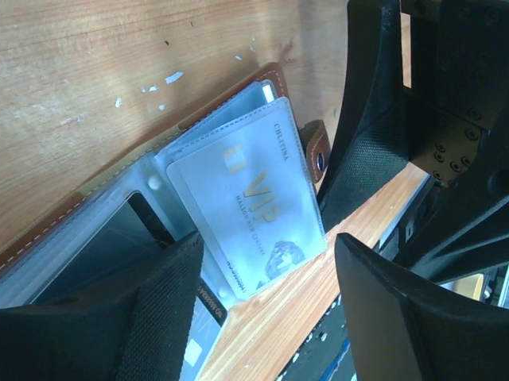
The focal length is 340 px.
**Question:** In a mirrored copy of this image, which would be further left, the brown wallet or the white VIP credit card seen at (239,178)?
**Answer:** the white VIP credit card

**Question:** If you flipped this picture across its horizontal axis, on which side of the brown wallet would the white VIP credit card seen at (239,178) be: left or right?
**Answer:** right

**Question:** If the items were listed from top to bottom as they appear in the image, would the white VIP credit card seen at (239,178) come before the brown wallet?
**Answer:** yes

